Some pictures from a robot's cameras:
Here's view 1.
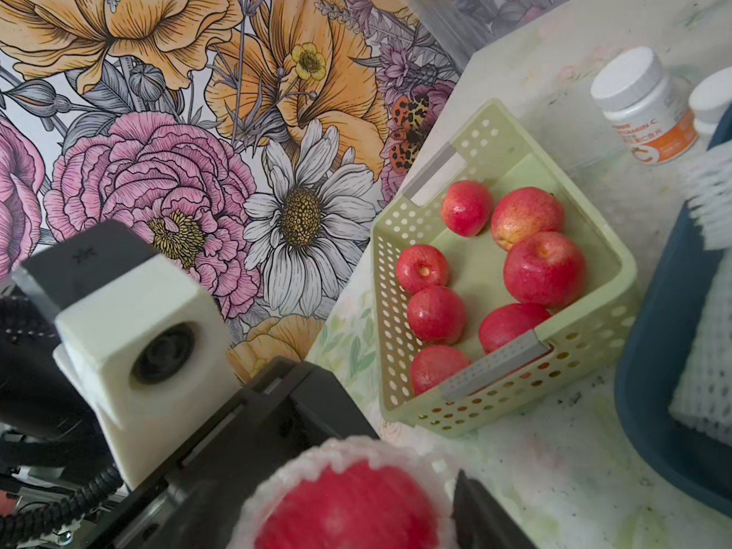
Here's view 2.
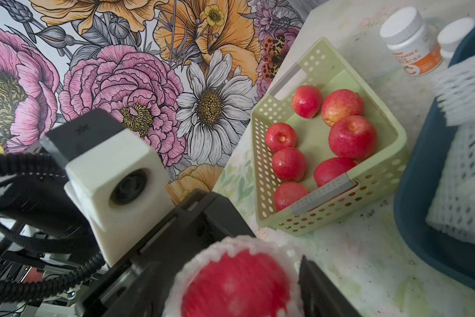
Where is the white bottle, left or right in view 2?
Right.
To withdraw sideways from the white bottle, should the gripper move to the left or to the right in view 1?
Left.
